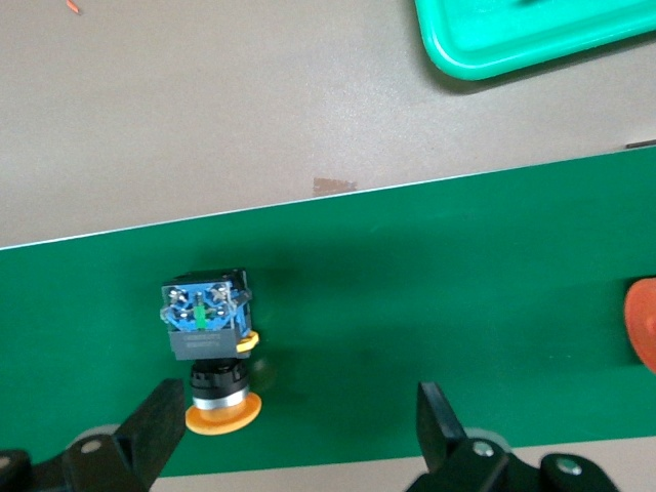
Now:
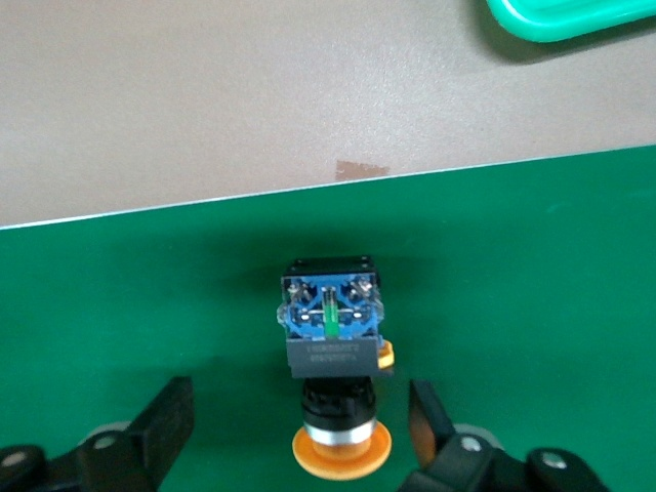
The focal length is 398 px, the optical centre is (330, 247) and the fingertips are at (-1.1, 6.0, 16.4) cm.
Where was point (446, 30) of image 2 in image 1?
[399, 68]
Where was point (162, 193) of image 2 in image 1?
[171, 209]
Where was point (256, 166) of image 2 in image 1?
[248, 185]
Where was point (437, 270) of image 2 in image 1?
[393, 270]
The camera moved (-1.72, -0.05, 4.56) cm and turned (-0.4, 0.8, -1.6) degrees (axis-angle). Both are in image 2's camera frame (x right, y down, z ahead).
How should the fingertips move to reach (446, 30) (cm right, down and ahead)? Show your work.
Same point in image 1: (399, 68)
Lens distortion: small
With the camera's turn undone = (399, 68) rotated by (0.4, -0.8, 1.6) degrees = (399, 67)
Shift in x = 399 − 446 = -47 px
Pixels from centre = 399 − 330 = 69 px
Depth = (focal length × move right − pixels from centre × move ahead) ÷ shift = (398 × (-1.72) − 69 × 4.56) ÷ (-47) = (-684.56 − 314.64) ÷ (-47) = -999.2 ÷ (-47) = 21.3 cm
Right of the camera ≈ 6.3 cm
Down from the camera ≈ -11.8 cm
Offset = (right, down, depth) − fingertips = (6.3, -11.8, 21.3) − (-1.1, 6.0, 16.4) = (7.4, -17.8, 4.9) cm
Would closing now pinch that exact spot? no
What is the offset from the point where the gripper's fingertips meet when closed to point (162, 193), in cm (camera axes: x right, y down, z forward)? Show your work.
Same point in image 1: (171, 209)
Lens distortion: small
With the camera's turn undone = (171, 209) rotated by (0.4, -0.8, 1.6) degrees = (166, 201)
Shift in y = 201 − 193 = 8 px, too small to triangulate
Depth ≈ 23.4 cm
Right of the camera = (x − centre x) × depth ÷ focal length = (162 − 330) × 23.4 ÷ 398 = -9.9 cm
Down from the camera = (y − centre y) × depth ÷ focal length = (193 − 247) × 23.4 ÷ 398 = -3.2 cm
Offset = (right, down, depth) − fingertips = (-9.9, -3.2, 23.4) − (-1.1, 6.0, 16.4) = (-8.8, -9.2, 7.0) cm
Would closing now pinch that exact spot? no
